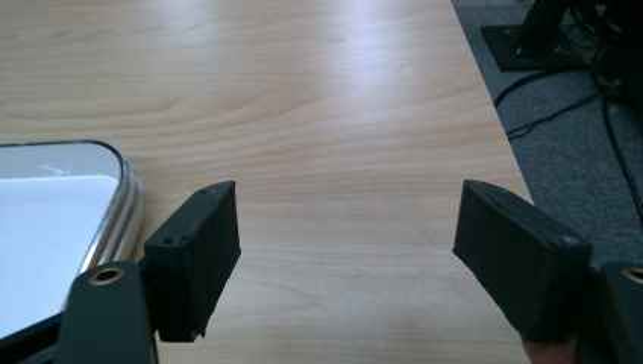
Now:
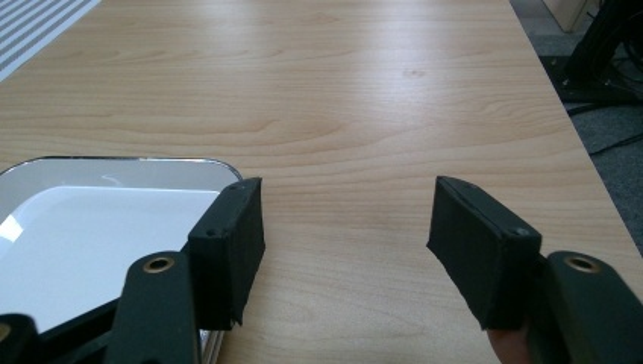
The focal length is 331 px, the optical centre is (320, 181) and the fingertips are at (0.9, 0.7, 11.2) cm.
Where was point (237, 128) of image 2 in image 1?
[142, 108]
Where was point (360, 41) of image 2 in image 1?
[280, 10]
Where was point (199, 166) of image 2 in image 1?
[79, 149]
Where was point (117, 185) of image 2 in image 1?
out of view
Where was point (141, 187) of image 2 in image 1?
[26, 178]
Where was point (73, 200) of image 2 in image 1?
out of view
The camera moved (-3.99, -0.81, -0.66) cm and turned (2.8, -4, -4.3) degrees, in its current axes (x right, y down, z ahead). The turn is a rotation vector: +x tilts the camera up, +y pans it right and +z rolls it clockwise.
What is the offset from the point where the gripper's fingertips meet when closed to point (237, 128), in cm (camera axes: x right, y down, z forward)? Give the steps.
Match in image 1: (142, 108)
Lens distortion: small
With the camera's turn undone = (142, 108) rotated by (-2.8, 4, 4.3) degrees = (177, 115)
Parallax in x = 177 - 237 = -60 px
Pixels from centre = 177 - 320 = -143 px
Depth = (focal length * move right - pixels from centre * move ahead) / parallax = (331 * (-3.99) - (-143) * (-0.66)) / (-60) = (-1320.69 - 94.38) / (-60) = -1415.07 / (-60) = 23.6 cm
Right of the camera = (x - centre x) * depth / focal length = (237 - 320) * 23.6 / 331 = -5.9 cm
Down from the camera = (y - centre y) * depth / focal length = (128 - 181) * 23.6 / 331 = -3.8 cm
Offset = (right, down, depth) - fingertips = (-5.9, -3.8, 23.6) - (0.9, 0.7, 11.2) = (-6.8, -4.5, 12.4) cm
Between the fingers? no
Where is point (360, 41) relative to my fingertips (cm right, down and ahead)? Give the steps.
Match in image 1: (280, 10)
Lens distortion: small
With the camera's turn undone = (280, 10) rotated by (-2.8, 4, 4.3) degrees = (316, 29)
Parallax in x = 316 - 360 = -44 px
Pixels from centre = 316 - 320 = -4 px
Depth = (focal length * move right - pixels from centre * move ahead) / parallax = (331 * (-3.99) - (-4) * (-0.66)) / (-44) = (-1320.69 - 2.64) / (-44) = -1323.33 / (-44) = 30.1 cm
Right of the camera = (x - centre x) * depth / focal length = (360 - 320) * 30.1 / 331 = 3.6 cm
Down from the camera = (y - centre y) * depth / focal length = (41 - 181) * 30.1 / 331 = -12.7 cm
Offset = (right, down, depth) - fingertips = (3.6, -12.7, 30.1) - (0.9, 0.7, 11.2) = (2.7, -13.4, 18.9) cm
Between the fingers? no
